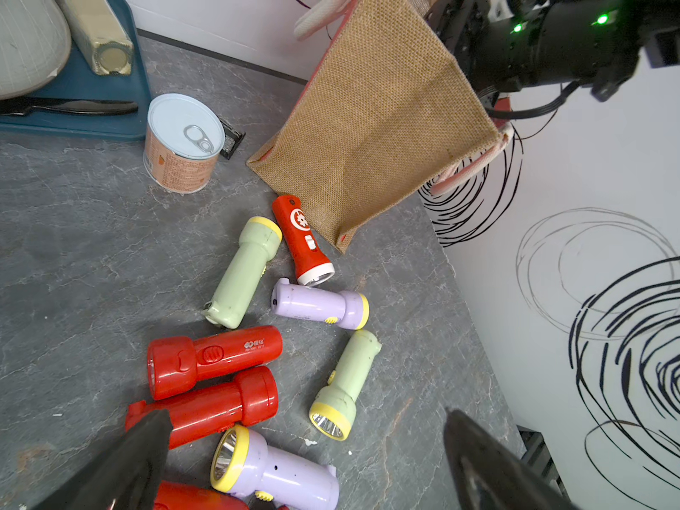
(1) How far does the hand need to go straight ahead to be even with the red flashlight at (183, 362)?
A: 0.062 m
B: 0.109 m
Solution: B
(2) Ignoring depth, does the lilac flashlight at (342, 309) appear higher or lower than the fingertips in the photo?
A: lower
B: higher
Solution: B
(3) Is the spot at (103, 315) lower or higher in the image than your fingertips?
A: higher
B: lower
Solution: A
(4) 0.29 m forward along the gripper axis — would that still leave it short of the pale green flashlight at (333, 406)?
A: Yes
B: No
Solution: B
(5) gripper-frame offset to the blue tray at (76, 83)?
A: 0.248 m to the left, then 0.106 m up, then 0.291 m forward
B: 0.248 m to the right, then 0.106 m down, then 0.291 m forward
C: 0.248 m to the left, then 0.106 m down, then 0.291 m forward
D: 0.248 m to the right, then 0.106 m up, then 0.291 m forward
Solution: A
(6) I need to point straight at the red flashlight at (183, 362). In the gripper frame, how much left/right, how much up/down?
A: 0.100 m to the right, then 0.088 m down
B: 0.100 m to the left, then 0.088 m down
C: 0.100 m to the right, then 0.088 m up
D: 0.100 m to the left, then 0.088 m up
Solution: B
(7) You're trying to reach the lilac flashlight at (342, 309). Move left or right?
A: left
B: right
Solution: B
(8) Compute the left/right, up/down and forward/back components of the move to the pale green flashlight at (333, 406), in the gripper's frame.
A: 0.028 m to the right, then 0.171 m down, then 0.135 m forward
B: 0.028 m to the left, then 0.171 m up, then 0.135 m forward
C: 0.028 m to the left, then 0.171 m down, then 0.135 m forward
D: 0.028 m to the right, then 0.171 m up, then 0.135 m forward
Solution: A
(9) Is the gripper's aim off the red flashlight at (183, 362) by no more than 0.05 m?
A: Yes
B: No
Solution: B
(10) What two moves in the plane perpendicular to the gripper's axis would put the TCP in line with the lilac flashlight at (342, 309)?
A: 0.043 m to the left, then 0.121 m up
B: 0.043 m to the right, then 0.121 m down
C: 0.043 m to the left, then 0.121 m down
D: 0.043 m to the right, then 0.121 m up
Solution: B
